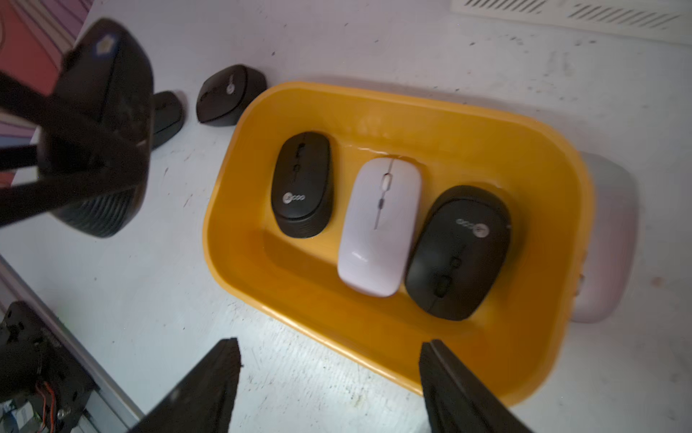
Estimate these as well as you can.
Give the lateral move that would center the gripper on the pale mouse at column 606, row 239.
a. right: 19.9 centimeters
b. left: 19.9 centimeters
a
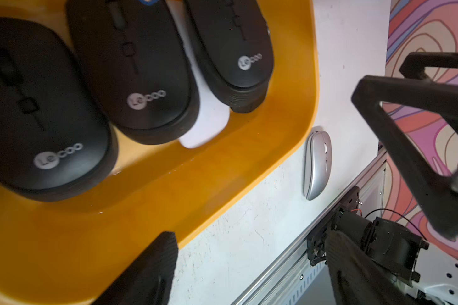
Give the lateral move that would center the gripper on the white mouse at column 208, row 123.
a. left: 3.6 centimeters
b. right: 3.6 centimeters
a
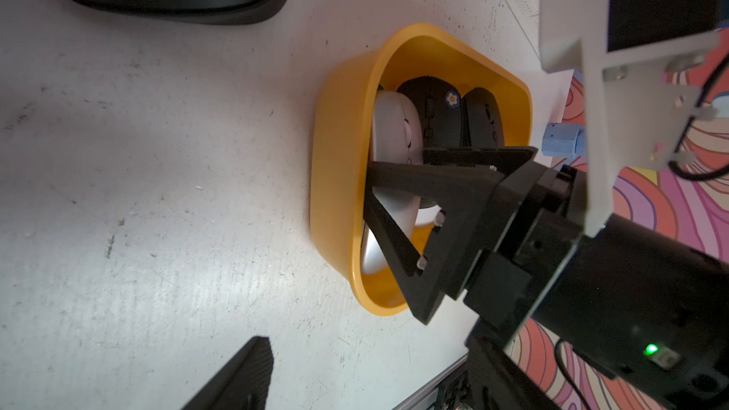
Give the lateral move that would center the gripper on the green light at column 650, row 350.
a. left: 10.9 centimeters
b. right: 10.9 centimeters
b
